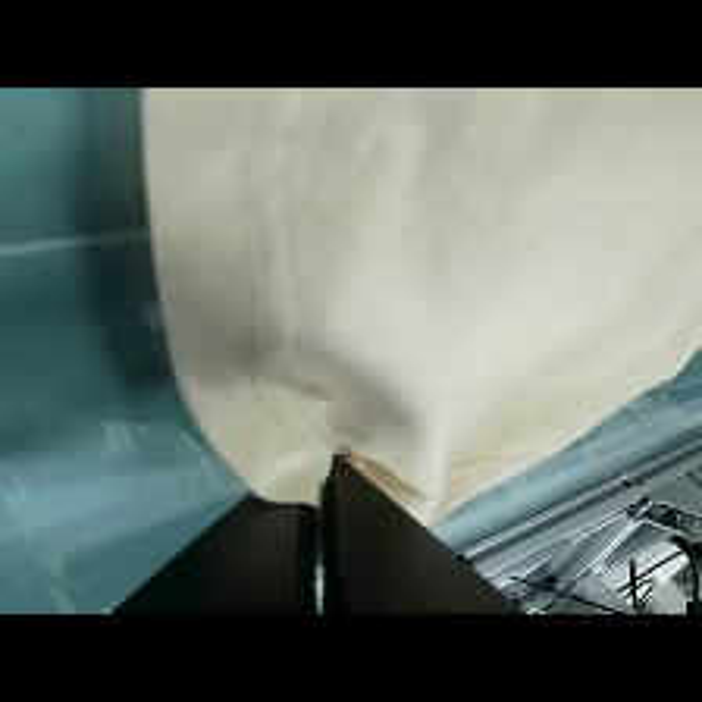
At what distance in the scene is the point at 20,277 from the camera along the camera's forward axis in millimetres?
97

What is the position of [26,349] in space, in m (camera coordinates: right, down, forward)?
(-0.042, -0.002, 0.106)

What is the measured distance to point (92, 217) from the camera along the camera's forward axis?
0.315 feet

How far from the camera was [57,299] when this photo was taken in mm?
103

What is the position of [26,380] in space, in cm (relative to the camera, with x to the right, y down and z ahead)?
(-4.4, 0.3, 11.1)

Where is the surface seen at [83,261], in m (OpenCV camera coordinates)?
(-0.032, -0.014, 0.100)

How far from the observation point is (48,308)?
10.3 cm

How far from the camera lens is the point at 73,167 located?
0.294ft

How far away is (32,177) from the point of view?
8.8cm

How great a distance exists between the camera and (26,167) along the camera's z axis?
0.09m

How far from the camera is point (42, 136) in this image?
8.5 cm

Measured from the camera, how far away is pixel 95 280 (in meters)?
0.10
